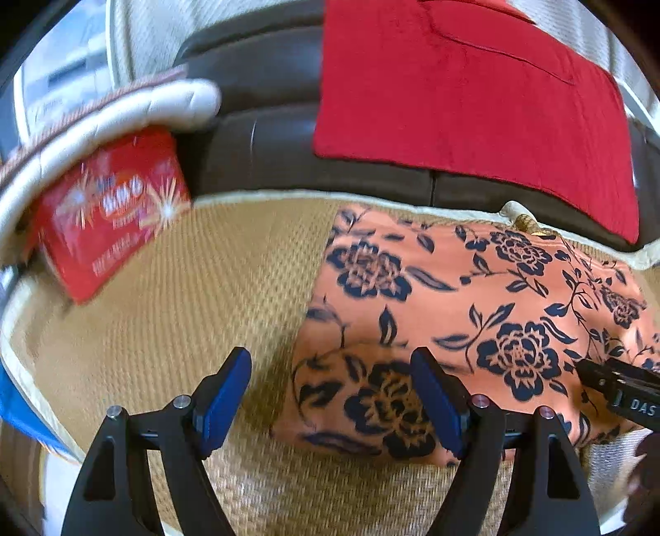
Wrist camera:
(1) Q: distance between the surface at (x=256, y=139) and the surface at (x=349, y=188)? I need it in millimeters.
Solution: ~209 millimeters
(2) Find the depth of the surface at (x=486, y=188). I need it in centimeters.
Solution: Maybe 37.1 centimeters.
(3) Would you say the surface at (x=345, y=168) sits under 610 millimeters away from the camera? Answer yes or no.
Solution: Yes
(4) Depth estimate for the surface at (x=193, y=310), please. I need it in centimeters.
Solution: Somewhere near 24.3 centimeters.
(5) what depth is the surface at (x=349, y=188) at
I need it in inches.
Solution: It's roughly 17.1 inches from the lens.
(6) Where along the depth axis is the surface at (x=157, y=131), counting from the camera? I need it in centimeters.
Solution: That's 30.6 centimeters.
